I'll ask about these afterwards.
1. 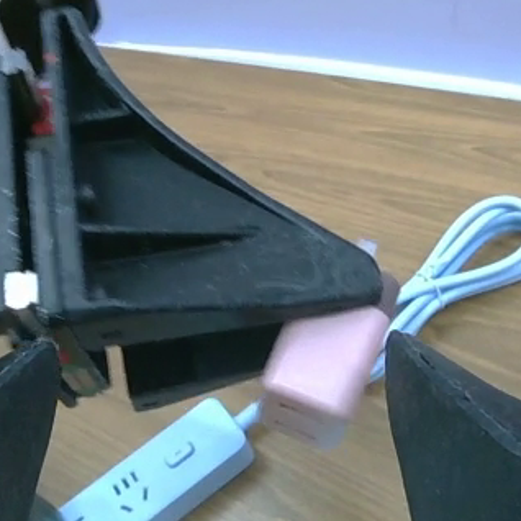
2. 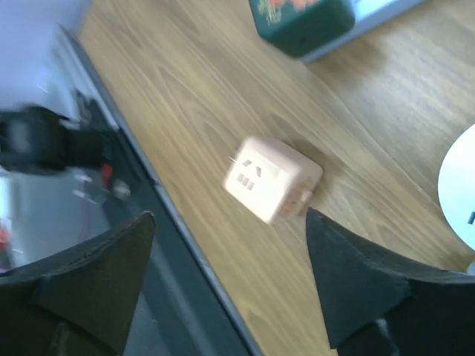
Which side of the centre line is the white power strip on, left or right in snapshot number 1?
left

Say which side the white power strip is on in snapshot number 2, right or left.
right

